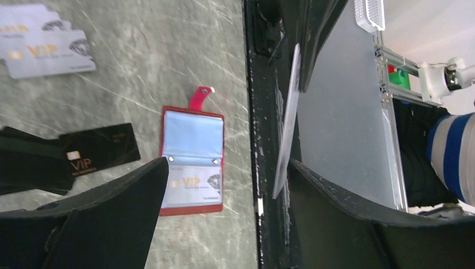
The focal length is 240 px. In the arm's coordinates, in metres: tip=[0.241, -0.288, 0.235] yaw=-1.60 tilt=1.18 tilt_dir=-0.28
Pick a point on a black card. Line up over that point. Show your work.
Black card: pixel (99, 148)
Spot straight below the gripper: (148, 177)
Error right in the image ≈ -0.065 m
Error up in the image ≈ 0.033 m
Image right, in the arm's axes = (cos(yaw), sin(yaw)) = (cos(-1.60), sin(-1.60)) = (-0.029, -1.000)
Image up, in the arm's axes = (-sin(yaw), cos(yaw)) = (1.000, -0.029)
Move = error right · image right + error up · image up = -0.065 · (-0.029, -1.000) + 0.033 · (1.000, -0.029) = (0.035, 0.064) m
New position = tip + move = (0.241, -0.288) + (0.035, 0.064) = (0.276, -0.224) m
Length of the move = √(0.035² + 0.064²) = 0.073 m
Lined up before moving (within 0.02 m)? 0.073 ≥ 0.02, so no
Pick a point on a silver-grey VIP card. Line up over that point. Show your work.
Silver-grey VIP card: pixel (195, 181)
Spot straight below the gripper: (148, 177)
Error right in the image ≈ 0.066 m
Error up in the image ≈ -0.004 m
Image right, in the arm's axes = (cos(yaw), sin(yaw)) = (cos(-1.60), sin(-1.60)) = (-0.029, -1.000)
Image up, in the arm's axes = (-sin(yaw), cos(yaw)) = (1.000, -0.029)
Move = error right · image right + error up · image up = 0.066 · (-0.029, -1.000) + (-0.004) · (1.000, -0.029) = (-0.006, -0.066) m
New position = tip + move = (0.241, -0.288) + (-0.006, -0.066) = (0.235, -0.354) m
Length of the move = √((-0.006)² + (-0.066)²) = 0.066 m
Lined up before moving (within 0.02 m)? 0.066 ≥ 0.02, so no
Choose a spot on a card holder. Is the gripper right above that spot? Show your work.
Card holder: pixel (192, 148)
Spot straight below the gripper: (148, 177)
Error right in the image ≈ 0.059 m
Error up in the image ≈ 0.046 m
Image right, in the arm's axes = (cos(yaw), sin(yaw)) = (cos(-1.60), sin(-1.60)) = (-0.029, -1.000)
Image up, in the arm's axes = (-sin(yaw), cos(yaw)) = (1.000, -0.029)
Move = error right · image right + error up · image up = 0.059 · (-0.029, -1.000) + 0.046 · (1.000, -0.029) = (0.044, -0.060) m
New position = tip + move = (0.241, -0.288) + (0.044, -0.060) = (0.285, -0.348) m
Length of the move = √(0.044² + (-0.060)²) = 0.074 m
Lined up (within 0.02 m)? 0.074 ≥ 0.02, so no
